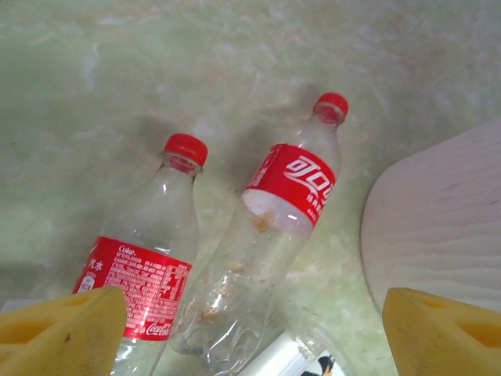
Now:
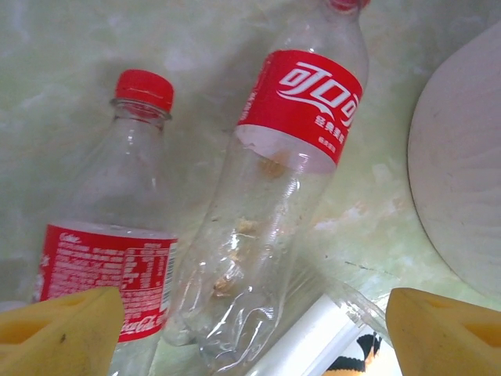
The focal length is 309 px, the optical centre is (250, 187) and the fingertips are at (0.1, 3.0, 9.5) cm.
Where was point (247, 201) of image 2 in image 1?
[244, 247]
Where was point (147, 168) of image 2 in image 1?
[181, 206]
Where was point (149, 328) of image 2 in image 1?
[166, 334]
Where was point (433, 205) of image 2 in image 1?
[376, 265]
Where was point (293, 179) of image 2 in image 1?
[284, 235]
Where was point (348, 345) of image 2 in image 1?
[309, 365]
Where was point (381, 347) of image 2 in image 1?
[334, 366]
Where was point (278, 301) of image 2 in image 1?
[261, 326]
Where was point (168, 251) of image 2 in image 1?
[188, 275]
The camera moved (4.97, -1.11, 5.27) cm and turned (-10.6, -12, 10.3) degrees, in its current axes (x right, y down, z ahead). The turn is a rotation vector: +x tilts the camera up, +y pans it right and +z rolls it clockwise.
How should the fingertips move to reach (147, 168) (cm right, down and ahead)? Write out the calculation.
Match in image 1: (181, 206)
Lens distortion: small
Corrected for the turn = (181, 206) rotated by (10.6, 12, -10.3) degrees = (246, 155)
Shift in x = 246 - 147 = 99 px
Pixels from centre = 246 - 250 = -4 px
Depth = (focal length · move right - pixels from centre · move ahead) / shift = (309 · 4.97 - (-4) · 5.27) / 99 = (1535.73 - (-21.08)) / 99 = 1556.81 / 99 = 15.7 cm
Right of the camera = (x - centre x) · depth / focal length = (147 - 250) · 15.7 / 309 = -5.2 cm
Down from the camera = (y - centre y) · depth / focal length = (168 - 187) · 15.7 / 309 = -1.0 cm
Offset = (right, down, depth) - fingertips = (-5.2, -1.0, 15.7) - (0.1, 3.0, 9.5) = (-5.3, -4.0, 6.2) cm
Is that point where the fingertips would close? no
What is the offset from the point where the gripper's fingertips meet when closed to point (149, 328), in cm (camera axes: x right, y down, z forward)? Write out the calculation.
Match in image 1: (166, 334)
Lens distortion: small
Corrected for the turn = (166, 334) rotated by (10.6, 12, -10.3) degrees = (256, 272)
Shift in x = 256 - 149 = 107 px
Pixels from centre = 256 - 250 = 6 px
Depth = (focal length · move right - pixels from centre · move ahead) / shift = (309 · 4.97 - 6 · 5.27) / 107 = (1535.73 - 31.62) / 107 = 1504.11 / 107 = 14.1 cm
Right of the camera = (x - centre x) · depth / focal length = (149 - 250) · 14.1 / 309 = -4.6 cm
Down from the camera = (y - centre y) · depth / focal length = (328 - 187) · 14.1 / 309 = 6.4 cm
Offset = (right, down, depth) - fingertips = (-4.6, 6.4, 14.1) - (0.1, 3.0, 9.5) = (-4.7, 3.4, 4.6) cm
Is that point where the fingertips would close? no
